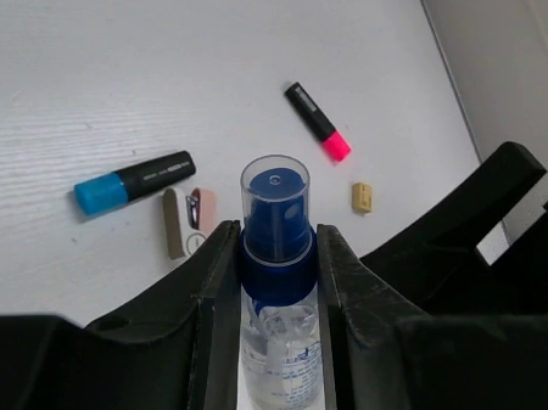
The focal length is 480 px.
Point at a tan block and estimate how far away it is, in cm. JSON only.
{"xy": [361, 196], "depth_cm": 57.1}
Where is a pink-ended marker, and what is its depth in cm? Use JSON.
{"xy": [318, 121], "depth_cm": 54.8}
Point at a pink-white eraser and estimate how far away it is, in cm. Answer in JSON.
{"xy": [203, 212], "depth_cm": 40.4}
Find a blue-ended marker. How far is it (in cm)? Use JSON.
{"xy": [135, 183], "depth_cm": 37.6}
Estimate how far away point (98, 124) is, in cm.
38.6
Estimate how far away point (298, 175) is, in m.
0.12
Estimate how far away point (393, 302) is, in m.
0.08
